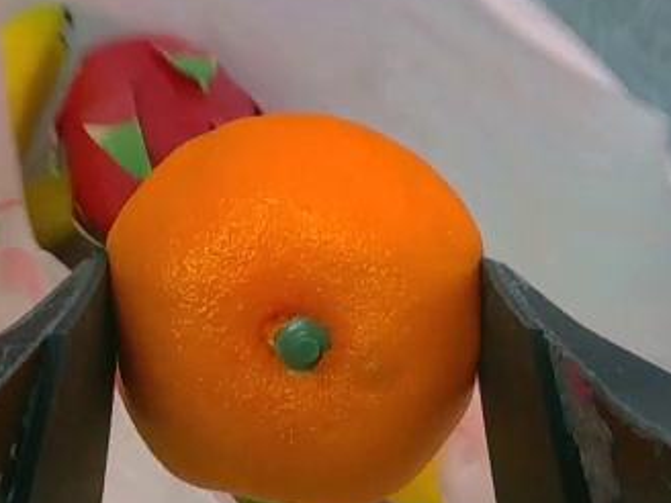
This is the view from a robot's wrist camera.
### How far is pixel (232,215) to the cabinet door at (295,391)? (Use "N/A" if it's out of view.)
N/A

### Any orange toy fruit in view? Answer yes or no.
yes

### From the camera's point of view, which is nearer: pixel (234,309) or the red fruit at (144,115)? (Use "N/A" if it's out of view.)
Pixel (234,309) is in front.

